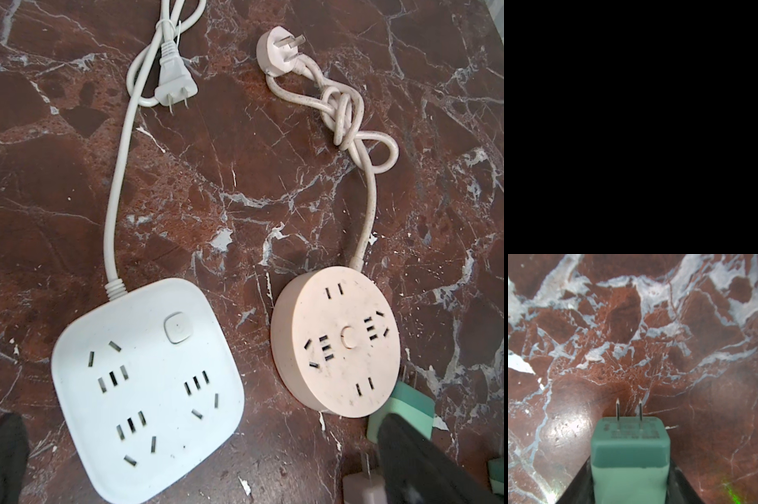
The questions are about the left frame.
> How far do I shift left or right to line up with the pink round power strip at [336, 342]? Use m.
0.097 m to the right to line up with the pink round power strip at [336, 342].
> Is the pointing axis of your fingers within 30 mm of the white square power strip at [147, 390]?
no
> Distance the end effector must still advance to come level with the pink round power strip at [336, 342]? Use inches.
About 5.2 in.
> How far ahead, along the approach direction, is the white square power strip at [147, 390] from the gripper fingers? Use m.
0.078 m in the pointing direction.
